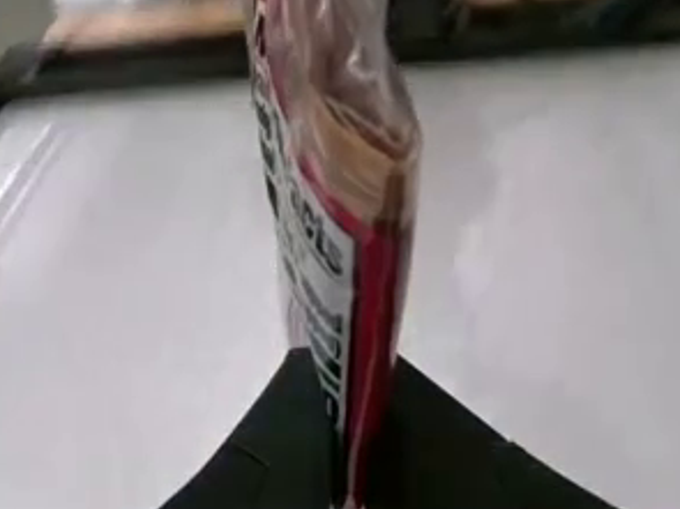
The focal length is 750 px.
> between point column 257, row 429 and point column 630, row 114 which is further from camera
point column 630, row 114
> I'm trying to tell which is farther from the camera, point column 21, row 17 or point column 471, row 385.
point column 21, row 17
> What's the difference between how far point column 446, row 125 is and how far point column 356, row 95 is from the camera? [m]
0.433 metres
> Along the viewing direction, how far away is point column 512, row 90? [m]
0.531 metres
